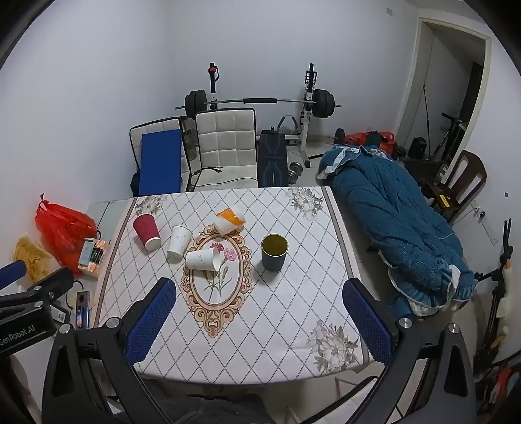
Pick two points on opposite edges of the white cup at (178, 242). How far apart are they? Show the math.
Real size ≈ 10.0 cm
Edges: (174, 257), (183, 226)
Size in the image = √((183 − 174)² + (257 − 226)²) = 32 px
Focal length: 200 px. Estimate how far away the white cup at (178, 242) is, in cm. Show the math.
Distance = focal length × real size ÷ size in the image = 200 × 10.0 ÷ 32 = 62.5 cm
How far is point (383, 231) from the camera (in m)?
1.112
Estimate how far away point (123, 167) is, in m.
1.111
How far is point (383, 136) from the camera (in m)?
2.007
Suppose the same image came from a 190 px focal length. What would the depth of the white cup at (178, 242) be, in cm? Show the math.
Distance = focal length × real size ÷ size in the image = 190 × 10.0 ÷ 32 = 59.4 cm
